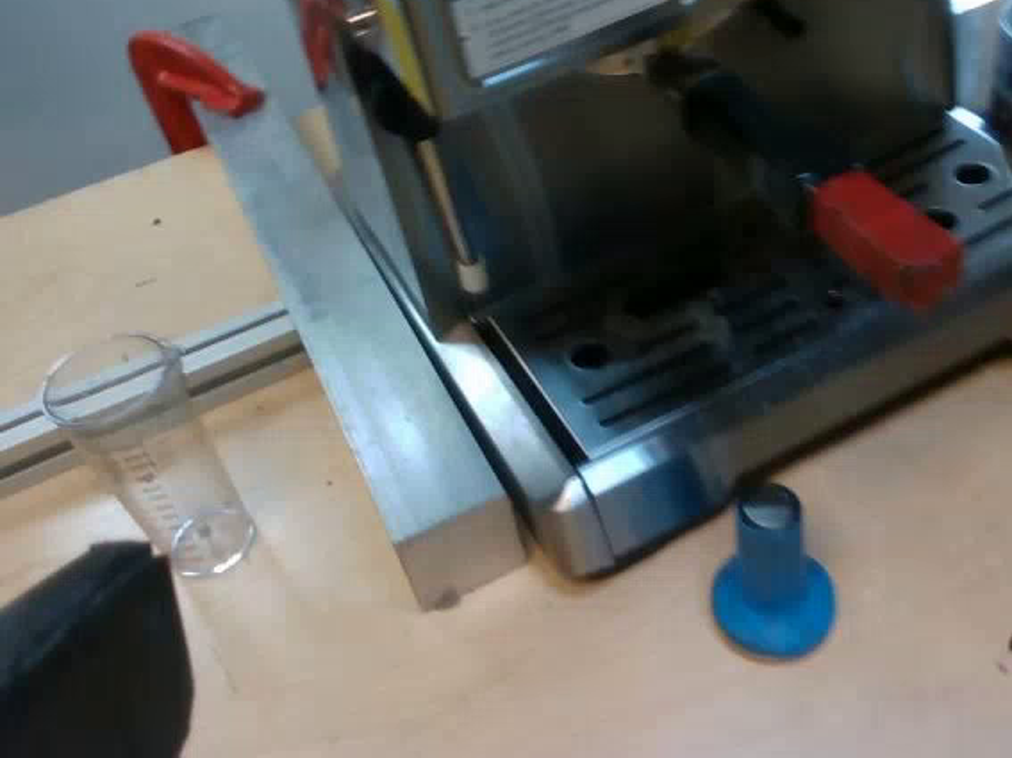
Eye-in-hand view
The actual distance between the espresso machine at column 572, row 152 and the round blue tamper at column 773, row 576 is close to 0.217 m.
Given the drip tray and the holder, the farther one from the lens is the drip tray.
Comparing how far the wooden tabletop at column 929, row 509 and the round blue tamper are from the camera, the nearer is the round blue tamper.
Measured across, the round blue tamper comes to 0.044 m.
Comparing the dark handle and the espresso machine, the smaller distance from the camera belongs to the dark handle.
The distance of the drip tray at column 714, row 348 from the wooden tabletop is about 0.117 m.
